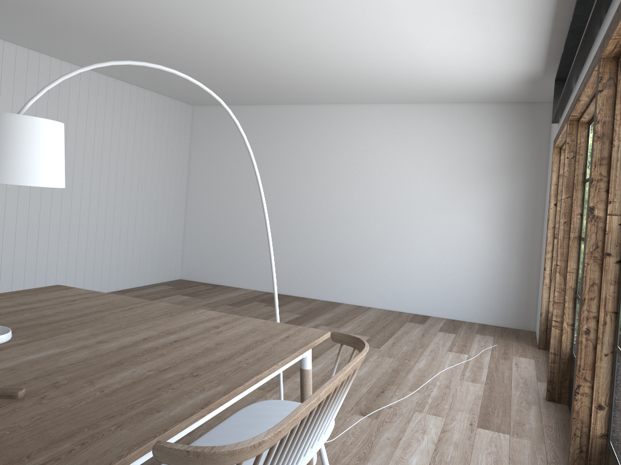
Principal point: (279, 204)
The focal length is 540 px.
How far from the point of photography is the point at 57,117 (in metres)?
6.22

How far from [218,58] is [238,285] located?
3.88 meters

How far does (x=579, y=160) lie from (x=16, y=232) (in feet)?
17.9

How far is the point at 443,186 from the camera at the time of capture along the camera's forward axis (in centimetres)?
711

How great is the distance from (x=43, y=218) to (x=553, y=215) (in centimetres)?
564

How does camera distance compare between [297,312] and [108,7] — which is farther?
[297,312]

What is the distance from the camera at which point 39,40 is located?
544cm

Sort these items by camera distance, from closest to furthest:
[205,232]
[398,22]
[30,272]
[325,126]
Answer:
[398,22] → [30,272] → [325,126] → [205,232]

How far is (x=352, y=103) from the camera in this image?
764cm

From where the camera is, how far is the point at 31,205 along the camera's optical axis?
5974 millimetres

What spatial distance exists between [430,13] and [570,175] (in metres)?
1.65

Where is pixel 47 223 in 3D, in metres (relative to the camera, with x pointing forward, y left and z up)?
(6.19, 2.68, -0.22)

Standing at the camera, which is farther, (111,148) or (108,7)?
(111,148)

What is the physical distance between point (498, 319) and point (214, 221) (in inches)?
171

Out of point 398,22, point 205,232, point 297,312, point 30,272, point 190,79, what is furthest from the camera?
point 205,232

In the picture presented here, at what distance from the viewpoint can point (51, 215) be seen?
624 centimetres

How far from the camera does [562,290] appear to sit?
4109mm

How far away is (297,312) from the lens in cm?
676

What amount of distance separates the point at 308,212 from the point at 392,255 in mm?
1365

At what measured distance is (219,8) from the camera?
4.14 metres

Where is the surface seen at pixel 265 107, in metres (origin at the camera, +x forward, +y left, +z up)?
(8.19, 0.21, 1.48)

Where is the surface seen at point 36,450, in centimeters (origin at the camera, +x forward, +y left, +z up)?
(131, 59, -60)

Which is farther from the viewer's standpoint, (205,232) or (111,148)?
(205,232)
